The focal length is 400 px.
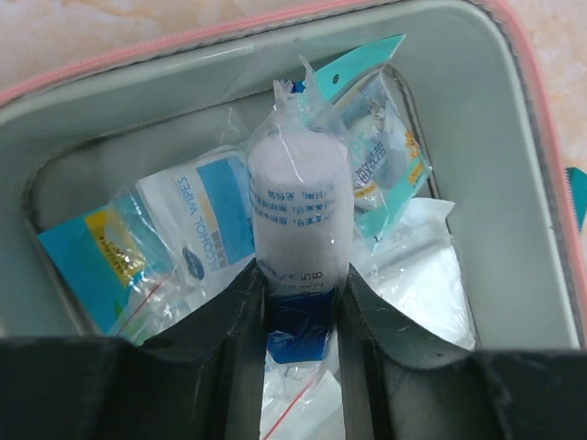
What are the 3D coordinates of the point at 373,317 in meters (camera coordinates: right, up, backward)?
(0.018, -0.022, -0.090)

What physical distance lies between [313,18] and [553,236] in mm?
149

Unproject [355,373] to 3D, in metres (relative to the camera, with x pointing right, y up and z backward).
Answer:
(0.014, -0.035, -0.090)

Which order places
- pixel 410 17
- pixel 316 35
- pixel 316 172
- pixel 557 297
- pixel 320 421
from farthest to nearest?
pixel 320 421 > pixel 557 297 > pixel 410 17 > pixel 316 35 > pixel 316 172

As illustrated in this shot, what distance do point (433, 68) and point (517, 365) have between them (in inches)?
7.82

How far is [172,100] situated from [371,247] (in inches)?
4.64

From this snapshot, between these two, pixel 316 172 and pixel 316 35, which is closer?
pixel 316 172

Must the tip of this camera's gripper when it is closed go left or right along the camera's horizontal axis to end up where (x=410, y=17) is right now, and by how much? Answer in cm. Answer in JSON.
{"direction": "right", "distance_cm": 4.6}

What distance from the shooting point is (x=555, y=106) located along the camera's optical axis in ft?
0.97

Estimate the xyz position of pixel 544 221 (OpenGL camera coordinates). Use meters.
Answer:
(0.119, -0.001, -0.185)

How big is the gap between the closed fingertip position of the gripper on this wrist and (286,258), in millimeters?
36

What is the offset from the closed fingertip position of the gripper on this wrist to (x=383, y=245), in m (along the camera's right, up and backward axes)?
(0.046, 0.006, -0.064)

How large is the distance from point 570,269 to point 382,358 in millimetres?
172

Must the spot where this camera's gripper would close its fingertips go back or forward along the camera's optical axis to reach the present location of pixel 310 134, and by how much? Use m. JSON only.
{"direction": "back", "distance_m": 0.047}

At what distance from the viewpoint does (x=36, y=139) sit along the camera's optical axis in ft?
0.45

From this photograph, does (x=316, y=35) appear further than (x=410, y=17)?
No

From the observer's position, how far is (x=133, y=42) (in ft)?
0.62

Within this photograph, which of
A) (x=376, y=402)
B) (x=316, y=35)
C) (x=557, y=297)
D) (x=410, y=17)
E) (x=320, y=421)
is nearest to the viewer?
(x=376, y=402)

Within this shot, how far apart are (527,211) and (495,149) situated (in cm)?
3.4

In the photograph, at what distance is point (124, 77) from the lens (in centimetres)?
11.8

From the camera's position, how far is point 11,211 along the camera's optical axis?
14.9 cm

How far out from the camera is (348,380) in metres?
0.10

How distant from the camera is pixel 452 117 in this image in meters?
0.21

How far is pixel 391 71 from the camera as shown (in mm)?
222

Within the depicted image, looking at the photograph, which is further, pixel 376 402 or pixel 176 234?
pixel 176 234

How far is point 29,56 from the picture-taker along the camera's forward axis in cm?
17.6

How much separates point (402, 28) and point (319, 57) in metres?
0.04
